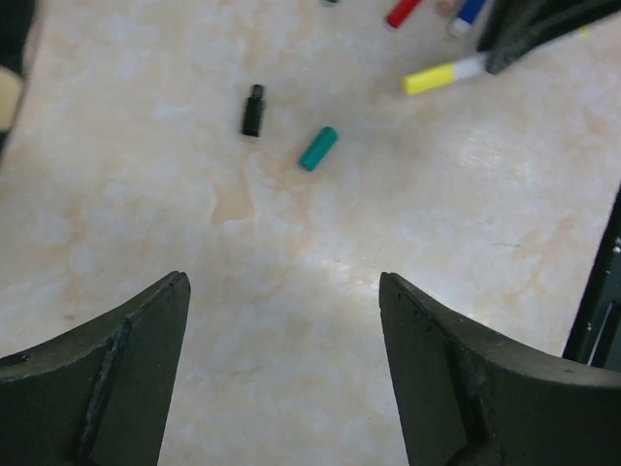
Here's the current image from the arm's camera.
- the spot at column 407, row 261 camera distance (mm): 286
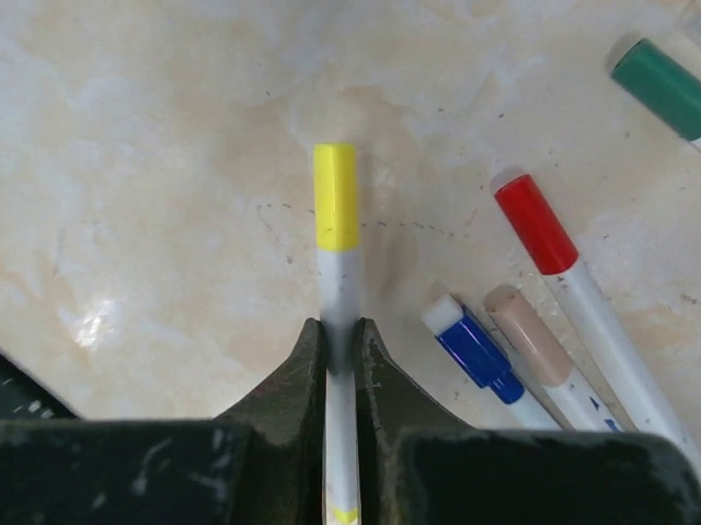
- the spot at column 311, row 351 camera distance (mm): 111
